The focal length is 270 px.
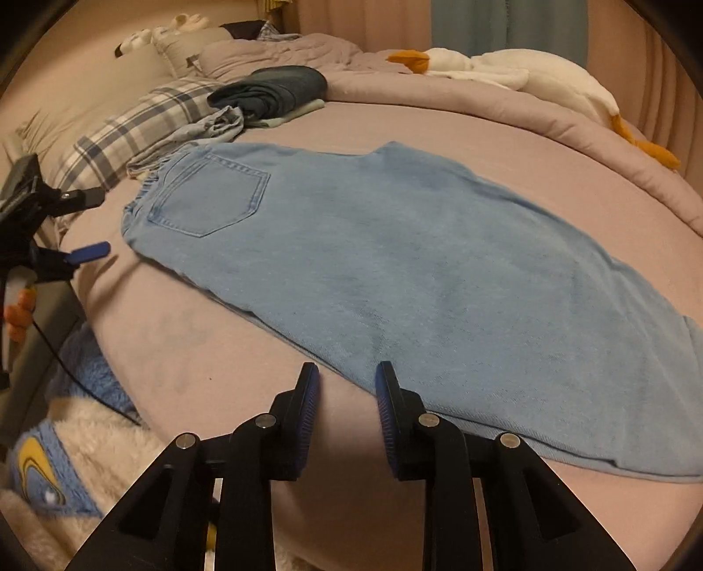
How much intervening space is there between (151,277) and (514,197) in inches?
11.97

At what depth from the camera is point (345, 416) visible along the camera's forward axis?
0.358 ft

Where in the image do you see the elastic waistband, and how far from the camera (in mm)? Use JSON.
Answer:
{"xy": [136, 207], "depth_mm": 203}

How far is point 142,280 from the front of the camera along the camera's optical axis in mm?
179

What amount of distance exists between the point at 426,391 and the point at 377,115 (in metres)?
0.497

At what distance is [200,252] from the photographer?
0.176 meters

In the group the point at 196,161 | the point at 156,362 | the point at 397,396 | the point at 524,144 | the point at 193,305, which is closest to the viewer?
the point at 397,396

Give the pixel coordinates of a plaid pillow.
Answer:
(132, 128)

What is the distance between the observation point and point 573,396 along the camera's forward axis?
97 millimetres

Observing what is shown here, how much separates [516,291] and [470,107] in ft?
1.635

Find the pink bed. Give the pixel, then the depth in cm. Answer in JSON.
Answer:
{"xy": [396, 123], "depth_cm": 37.8}

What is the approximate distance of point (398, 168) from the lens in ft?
0.691

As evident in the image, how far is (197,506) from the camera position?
0.046m

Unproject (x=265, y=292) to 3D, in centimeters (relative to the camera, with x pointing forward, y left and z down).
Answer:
(15.3, 5.0, -0.5)

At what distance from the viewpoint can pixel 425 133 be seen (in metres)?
0.336

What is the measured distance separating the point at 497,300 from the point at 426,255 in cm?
5.1

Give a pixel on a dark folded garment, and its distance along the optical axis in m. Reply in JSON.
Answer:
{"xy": [273, 90], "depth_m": 0.391}

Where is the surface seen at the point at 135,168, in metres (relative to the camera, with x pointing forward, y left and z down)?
(0.374, 0.440, -0.270)

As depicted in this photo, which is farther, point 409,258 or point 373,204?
point 373,204

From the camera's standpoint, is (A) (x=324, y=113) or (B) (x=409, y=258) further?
(A) (x=324, y=113)

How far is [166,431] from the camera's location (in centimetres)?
10.4
